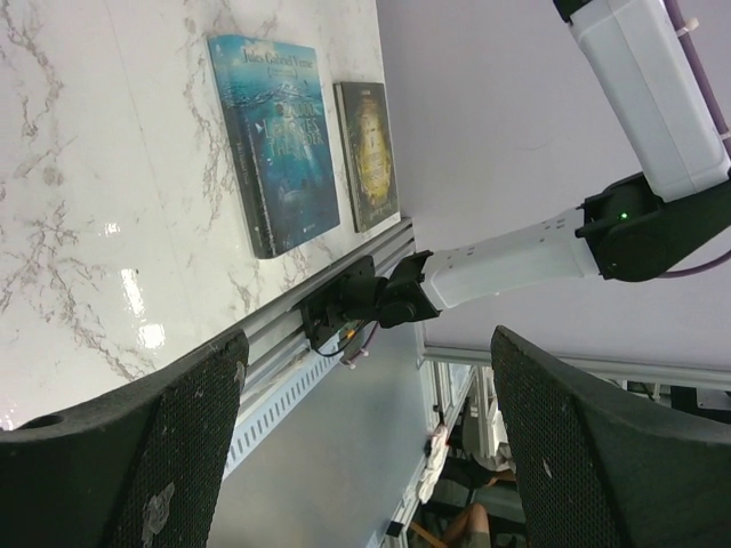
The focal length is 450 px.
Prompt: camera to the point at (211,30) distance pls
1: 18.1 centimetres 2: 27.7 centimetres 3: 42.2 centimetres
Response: 3: 42.2 centimetres

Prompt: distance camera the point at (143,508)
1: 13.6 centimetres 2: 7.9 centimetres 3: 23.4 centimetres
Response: 2: 7.9 centimetres

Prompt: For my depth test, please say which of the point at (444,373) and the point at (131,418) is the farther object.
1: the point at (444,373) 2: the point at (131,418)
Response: 1: the point at (444,373)

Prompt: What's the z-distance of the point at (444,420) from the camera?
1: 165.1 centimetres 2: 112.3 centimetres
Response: 2: 112.3 centimetres

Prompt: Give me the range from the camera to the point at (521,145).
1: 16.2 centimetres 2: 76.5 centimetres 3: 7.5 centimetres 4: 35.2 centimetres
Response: 2: 76.5 centimetres

